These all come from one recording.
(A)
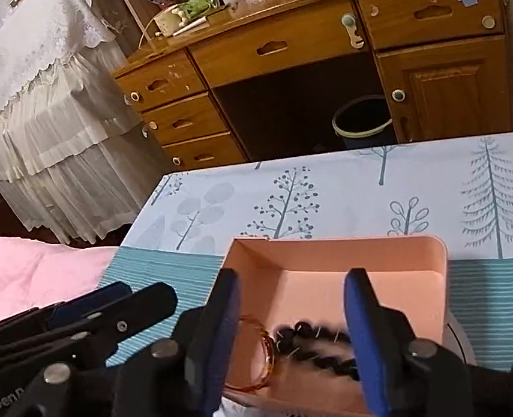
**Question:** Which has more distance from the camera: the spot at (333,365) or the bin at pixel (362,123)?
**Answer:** bin at pixel (362,123)

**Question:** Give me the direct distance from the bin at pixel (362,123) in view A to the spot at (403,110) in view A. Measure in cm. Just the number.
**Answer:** 32.9

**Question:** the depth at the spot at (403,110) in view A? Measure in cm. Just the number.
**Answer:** 88.2

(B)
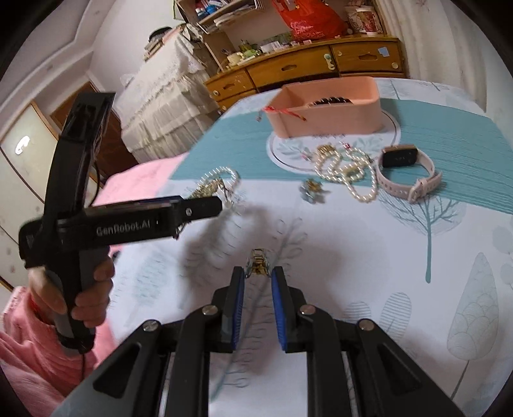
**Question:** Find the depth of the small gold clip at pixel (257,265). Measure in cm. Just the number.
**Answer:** 13.7

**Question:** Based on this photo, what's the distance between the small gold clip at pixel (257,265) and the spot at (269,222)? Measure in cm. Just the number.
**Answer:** 7.1

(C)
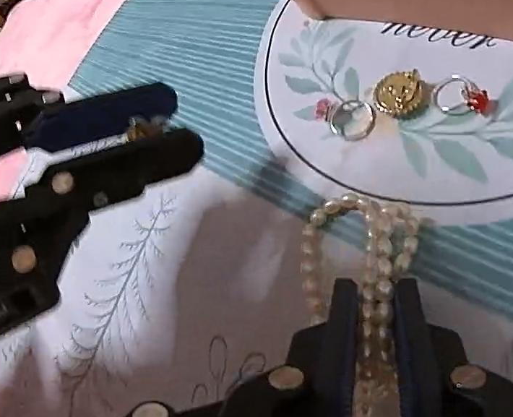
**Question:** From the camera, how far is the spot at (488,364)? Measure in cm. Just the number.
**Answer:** 10.5

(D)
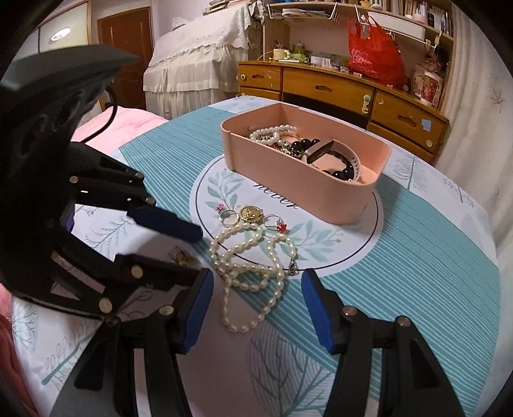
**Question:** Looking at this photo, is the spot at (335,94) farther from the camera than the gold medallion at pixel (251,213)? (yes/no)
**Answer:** yes

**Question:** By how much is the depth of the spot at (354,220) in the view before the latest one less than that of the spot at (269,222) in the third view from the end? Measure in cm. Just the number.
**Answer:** 5.2

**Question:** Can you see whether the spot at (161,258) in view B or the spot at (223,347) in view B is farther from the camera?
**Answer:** spot at (161,258) in view B

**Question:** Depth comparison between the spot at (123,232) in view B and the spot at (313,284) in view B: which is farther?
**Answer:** spot at (313,284) in view B

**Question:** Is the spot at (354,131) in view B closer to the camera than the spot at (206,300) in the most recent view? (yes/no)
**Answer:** no

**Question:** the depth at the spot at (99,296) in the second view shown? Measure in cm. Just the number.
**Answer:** 11.3

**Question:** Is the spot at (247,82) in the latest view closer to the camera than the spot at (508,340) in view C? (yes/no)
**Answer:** no

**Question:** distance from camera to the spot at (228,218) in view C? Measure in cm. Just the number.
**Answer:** 18.5

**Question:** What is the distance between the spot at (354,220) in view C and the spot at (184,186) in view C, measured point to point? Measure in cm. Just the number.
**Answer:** 9.2

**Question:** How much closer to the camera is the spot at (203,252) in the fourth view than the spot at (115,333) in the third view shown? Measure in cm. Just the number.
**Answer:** 5.5

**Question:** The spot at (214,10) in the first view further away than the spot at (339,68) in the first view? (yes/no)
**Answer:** no

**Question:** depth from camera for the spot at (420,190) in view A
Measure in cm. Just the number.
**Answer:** 32.0

